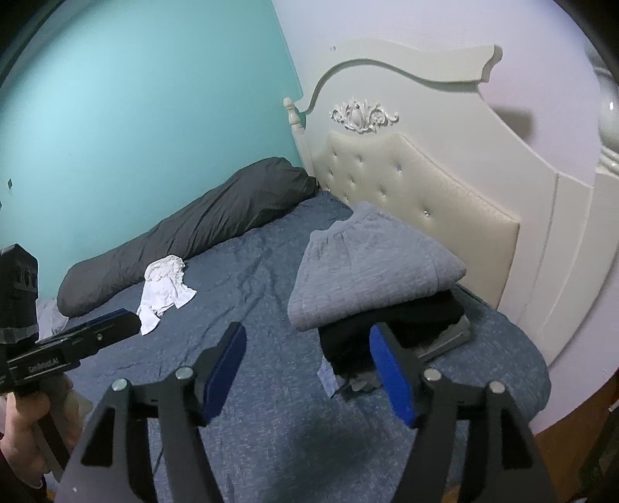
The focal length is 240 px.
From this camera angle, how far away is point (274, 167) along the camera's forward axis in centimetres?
110.9

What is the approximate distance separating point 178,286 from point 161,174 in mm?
704

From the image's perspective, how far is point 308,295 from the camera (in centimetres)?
32.2

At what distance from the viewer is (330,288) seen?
31.5 centimetres

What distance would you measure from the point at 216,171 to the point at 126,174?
0.578m

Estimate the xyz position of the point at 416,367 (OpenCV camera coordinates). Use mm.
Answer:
(42, 40, 80)

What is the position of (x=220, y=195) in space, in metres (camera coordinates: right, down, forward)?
(-0.450, -0.359, 1.118)

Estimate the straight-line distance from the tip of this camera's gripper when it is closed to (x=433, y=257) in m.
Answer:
0.239

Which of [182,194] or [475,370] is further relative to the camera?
[182,194]

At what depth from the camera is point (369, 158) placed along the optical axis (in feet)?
2.168

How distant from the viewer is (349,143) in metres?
0.733

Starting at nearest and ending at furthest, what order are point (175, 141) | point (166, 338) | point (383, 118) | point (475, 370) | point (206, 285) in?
point (475, 370) → point (383, 118) → point (166, 338) → point (206, 285) → point (175, 141)

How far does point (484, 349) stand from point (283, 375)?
425 millimetres

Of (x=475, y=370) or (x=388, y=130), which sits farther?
(x=388, y=130)

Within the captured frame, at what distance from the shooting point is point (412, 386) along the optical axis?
2.80 inches

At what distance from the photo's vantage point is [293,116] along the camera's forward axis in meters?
1.159

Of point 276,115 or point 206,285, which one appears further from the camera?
point 276,115

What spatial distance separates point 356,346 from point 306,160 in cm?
121.4

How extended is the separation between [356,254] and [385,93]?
1.425 feet

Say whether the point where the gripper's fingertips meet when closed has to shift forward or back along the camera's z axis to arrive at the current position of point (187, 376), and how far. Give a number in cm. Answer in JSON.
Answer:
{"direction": "back", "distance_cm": 5.7}

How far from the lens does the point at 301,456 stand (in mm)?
321

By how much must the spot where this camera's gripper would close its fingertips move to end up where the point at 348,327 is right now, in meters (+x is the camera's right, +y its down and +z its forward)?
(0.051, 0.045, 0.173)

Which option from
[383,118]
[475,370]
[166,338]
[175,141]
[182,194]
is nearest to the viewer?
[475,370]

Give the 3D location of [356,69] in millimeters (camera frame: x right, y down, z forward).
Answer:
(130, -538, 475)

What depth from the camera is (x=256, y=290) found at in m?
0.779

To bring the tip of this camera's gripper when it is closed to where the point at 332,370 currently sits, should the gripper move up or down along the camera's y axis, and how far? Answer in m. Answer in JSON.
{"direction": "down", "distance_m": 0.141}

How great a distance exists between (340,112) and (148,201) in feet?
3.840
